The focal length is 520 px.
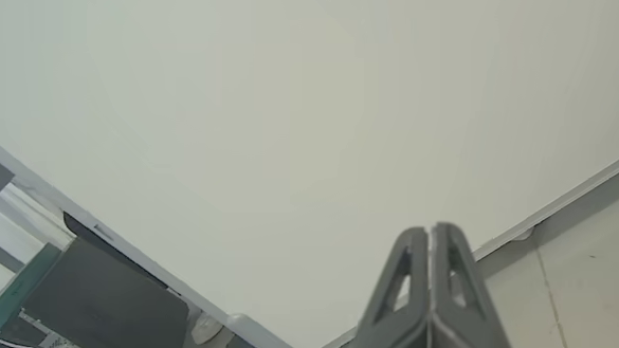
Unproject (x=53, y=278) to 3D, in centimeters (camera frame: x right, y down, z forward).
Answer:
(-66.6, 27.7, 155.7)

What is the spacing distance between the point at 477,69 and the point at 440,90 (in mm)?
59

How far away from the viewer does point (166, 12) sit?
68.7 cm

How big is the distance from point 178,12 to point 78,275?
1.181 m

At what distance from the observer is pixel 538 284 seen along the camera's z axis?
0.758 m

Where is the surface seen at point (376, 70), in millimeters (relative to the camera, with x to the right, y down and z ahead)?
(90, -141, 698)

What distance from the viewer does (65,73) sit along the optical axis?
0.746 m

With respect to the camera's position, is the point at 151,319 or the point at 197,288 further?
the point at 151,319

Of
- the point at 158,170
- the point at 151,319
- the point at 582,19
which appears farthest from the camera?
the point at 151,319

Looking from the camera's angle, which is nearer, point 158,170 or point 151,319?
point 158,170

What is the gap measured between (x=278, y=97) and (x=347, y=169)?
14.6 cm

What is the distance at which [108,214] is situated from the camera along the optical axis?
33.87 inches

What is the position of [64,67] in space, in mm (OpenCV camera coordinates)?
(-310, -139, 741)

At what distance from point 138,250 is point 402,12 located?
55.4cm

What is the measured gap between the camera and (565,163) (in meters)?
0.731

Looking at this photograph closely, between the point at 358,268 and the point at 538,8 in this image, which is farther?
the point at 358,268

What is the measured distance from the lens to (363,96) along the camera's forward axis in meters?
0.719

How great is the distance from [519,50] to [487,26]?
2.22 inches

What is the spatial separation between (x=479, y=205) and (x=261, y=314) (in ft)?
1.387

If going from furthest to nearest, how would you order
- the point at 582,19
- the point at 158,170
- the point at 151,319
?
1. the point at 151,319
2. the point at 158,170
3. the point at 582,19

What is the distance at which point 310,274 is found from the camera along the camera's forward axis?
88.7 cm

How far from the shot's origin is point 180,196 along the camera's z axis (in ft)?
2.731

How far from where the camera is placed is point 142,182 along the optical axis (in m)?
0.826
